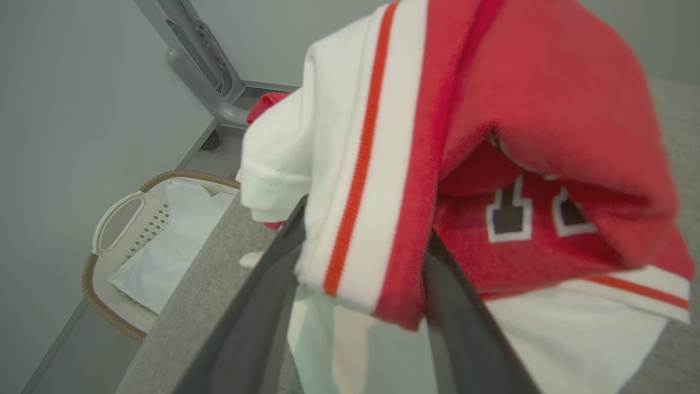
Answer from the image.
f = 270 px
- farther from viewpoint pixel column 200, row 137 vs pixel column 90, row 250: pixel column 200, row 137
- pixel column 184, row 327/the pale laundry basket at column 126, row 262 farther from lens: the pale laundry basket at column 126, row 262
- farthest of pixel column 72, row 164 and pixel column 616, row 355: pixel column 72, row 164
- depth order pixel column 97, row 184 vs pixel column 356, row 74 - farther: pixel column 97, row 184
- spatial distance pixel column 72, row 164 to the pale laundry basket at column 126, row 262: 182mm
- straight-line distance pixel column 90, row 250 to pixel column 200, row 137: 301mm
